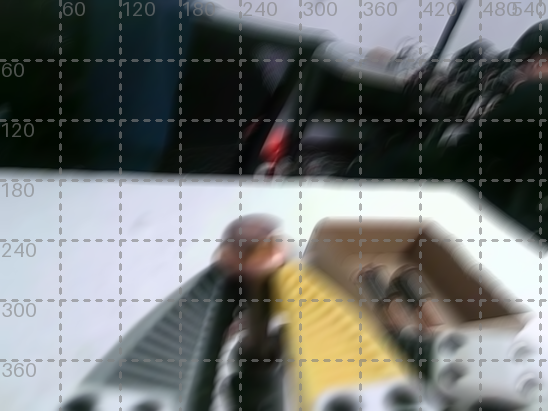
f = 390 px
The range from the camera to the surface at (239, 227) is 107mm.
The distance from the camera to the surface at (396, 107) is 2227mm.
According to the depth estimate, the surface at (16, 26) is 429mm from the camera.
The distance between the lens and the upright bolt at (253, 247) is 102mm.
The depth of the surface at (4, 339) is 249mm.
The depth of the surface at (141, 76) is 428mm.
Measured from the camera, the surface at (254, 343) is 124mm away.
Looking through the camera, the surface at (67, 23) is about 407mm away.
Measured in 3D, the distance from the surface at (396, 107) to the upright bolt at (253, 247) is 2310mm.
